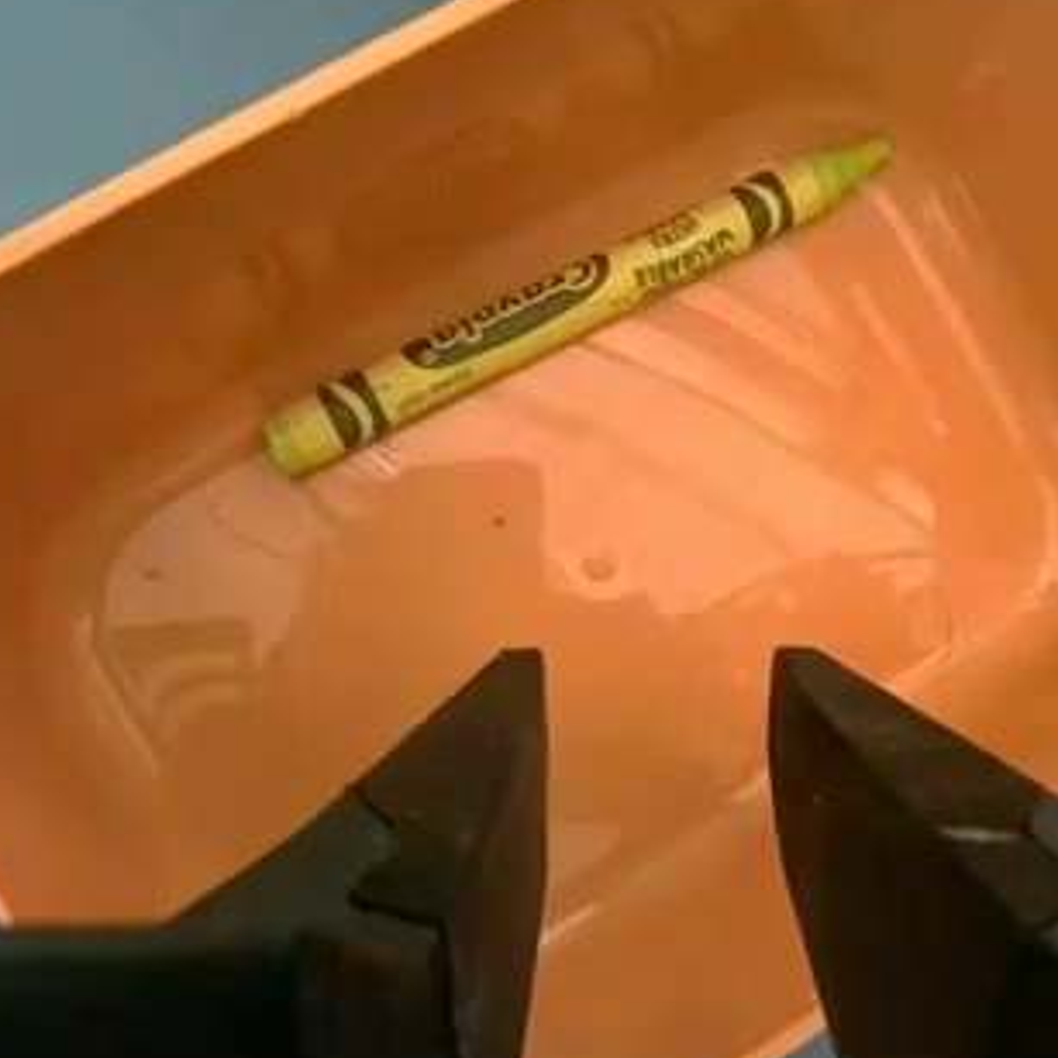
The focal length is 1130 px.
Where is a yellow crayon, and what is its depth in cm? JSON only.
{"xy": [777, 201], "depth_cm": 14.9}
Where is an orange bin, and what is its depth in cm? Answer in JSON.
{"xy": [945, 453], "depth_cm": 16.0}
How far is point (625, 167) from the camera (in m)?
0.143
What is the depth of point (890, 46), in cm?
13.9
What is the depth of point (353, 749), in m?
0.150
